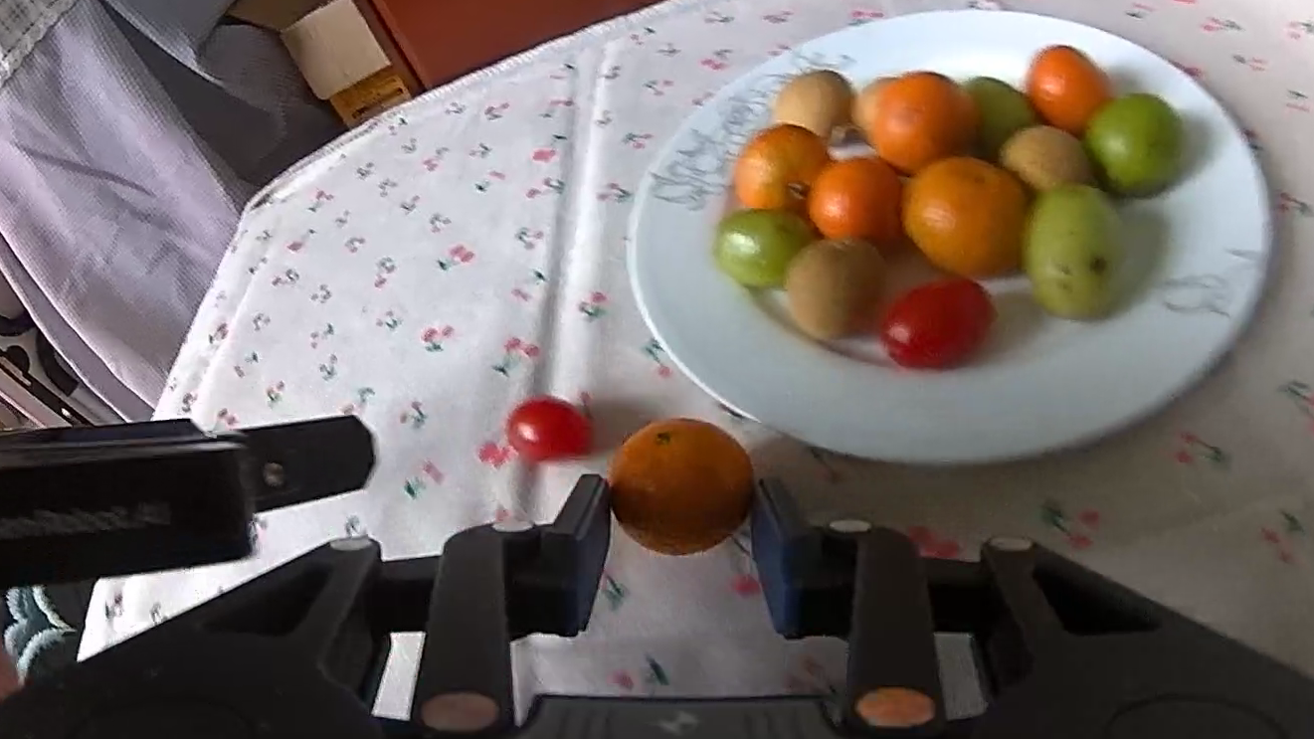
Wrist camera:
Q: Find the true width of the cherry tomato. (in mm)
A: approx. 26 millimetres
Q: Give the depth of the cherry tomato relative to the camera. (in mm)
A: approx. 207 millimetres
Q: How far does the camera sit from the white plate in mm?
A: approx. 161 millimetres
